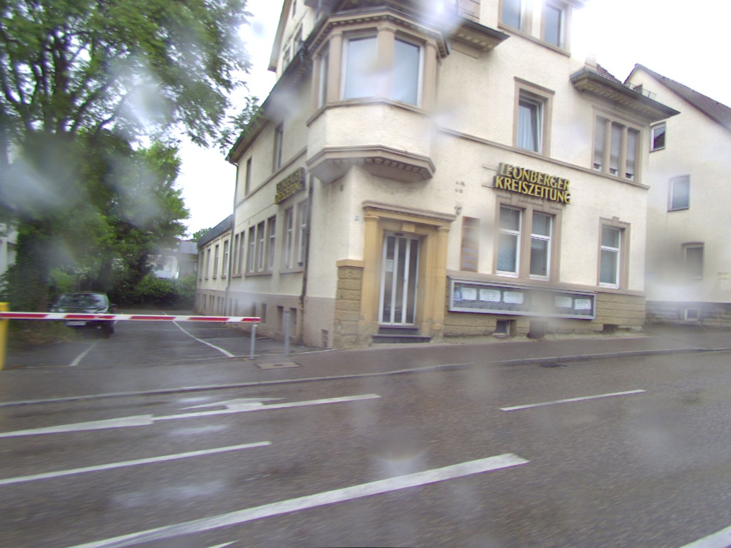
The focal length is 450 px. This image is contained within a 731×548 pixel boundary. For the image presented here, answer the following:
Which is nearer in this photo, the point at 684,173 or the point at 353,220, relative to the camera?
the point at 353,220

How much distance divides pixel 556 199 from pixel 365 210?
6496 mm

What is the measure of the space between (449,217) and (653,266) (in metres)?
15.3

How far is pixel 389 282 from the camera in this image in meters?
11.4

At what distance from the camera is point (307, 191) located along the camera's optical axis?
12.7m

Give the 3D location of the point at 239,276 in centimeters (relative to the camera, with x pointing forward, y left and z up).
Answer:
(2088, 584, -13)

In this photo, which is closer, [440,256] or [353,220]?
[353,220]

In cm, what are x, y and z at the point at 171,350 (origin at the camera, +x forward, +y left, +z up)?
(857, 369, -140)

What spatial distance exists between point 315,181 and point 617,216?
9.99 metres

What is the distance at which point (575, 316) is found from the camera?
13.8 m

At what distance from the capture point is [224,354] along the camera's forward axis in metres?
9.02

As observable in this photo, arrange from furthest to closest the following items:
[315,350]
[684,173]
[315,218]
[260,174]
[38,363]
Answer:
[684,173], [260,174], [315,218], [315,350], [38,363]

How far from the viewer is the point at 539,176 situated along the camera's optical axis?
12.8 m

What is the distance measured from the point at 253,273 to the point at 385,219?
30.1 ft

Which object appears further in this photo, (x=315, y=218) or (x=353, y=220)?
(x=315, y=218)

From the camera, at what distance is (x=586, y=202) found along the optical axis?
1409 cm

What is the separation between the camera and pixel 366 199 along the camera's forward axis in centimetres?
1031

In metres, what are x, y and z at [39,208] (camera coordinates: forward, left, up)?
(9.99, 7.20, 1.40)

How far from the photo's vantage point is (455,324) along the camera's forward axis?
11672 millimetres

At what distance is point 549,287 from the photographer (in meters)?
13.1

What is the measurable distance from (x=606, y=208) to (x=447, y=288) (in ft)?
22.7

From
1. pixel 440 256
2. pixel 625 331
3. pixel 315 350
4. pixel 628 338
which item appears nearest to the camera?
pixel 315 350

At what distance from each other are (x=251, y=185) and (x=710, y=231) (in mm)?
20118
